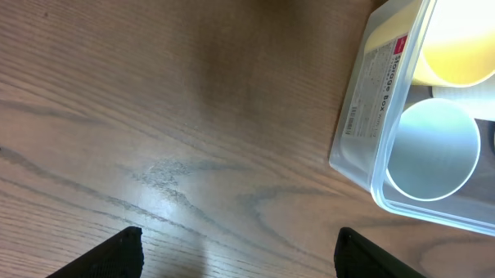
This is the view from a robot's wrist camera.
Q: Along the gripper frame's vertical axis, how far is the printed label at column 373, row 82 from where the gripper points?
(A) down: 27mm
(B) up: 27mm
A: (B) up: 27mm
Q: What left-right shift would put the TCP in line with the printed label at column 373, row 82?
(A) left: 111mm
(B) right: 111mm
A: (B) right: 111mm
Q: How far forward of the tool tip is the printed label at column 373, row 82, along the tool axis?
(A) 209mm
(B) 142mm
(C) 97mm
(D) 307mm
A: (B) 142mm
